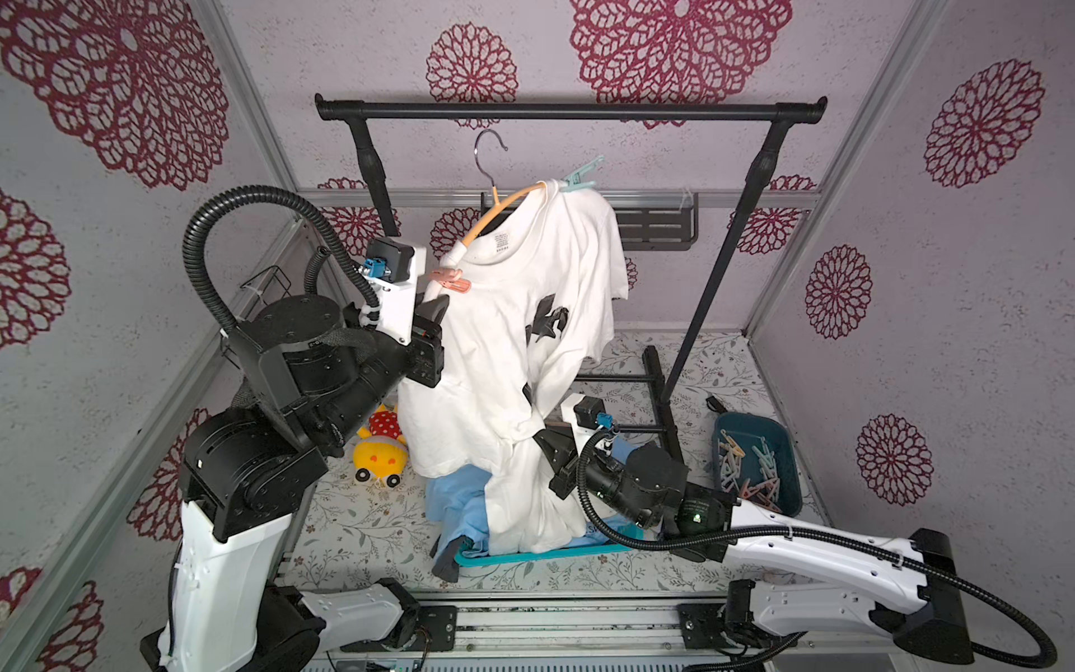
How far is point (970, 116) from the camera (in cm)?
64.9
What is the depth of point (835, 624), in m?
0.535
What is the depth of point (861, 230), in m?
0.865
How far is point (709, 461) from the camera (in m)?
0.973
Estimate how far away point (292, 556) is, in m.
0.842
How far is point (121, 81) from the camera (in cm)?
56.4
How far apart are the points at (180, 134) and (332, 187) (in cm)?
30.6
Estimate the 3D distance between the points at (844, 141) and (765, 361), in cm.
58.1
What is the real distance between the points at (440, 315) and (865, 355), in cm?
89.0
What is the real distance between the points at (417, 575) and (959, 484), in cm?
95.2
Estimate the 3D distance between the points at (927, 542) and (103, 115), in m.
1.094
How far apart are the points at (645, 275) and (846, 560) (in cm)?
84.8
